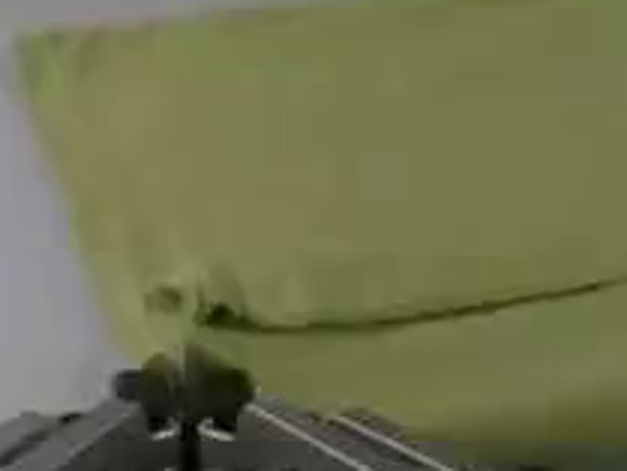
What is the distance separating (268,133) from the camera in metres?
0.367

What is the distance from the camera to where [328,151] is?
0.358m

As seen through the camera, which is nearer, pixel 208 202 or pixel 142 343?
pixel 142 343

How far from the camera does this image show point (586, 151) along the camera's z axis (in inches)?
14.15

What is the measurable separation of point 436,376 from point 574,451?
0.116 ft

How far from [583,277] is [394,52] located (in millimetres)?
150

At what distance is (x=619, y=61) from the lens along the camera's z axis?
41.4cm

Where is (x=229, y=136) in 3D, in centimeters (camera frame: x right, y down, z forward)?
(-3.2, -3.7, 36.5)

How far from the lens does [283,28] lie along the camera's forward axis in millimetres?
434

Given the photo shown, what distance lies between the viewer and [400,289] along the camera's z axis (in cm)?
29.7

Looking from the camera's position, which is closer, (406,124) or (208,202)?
(208,202)

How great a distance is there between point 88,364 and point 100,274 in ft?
0.116

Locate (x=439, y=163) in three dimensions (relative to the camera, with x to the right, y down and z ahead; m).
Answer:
(0.041, -0.025, 0.352)

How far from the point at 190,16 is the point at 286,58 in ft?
0.226

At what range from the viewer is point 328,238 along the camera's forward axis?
31.5 cm

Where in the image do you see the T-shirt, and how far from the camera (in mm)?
[598, 145], 361 mm

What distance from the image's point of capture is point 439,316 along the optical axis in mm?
293
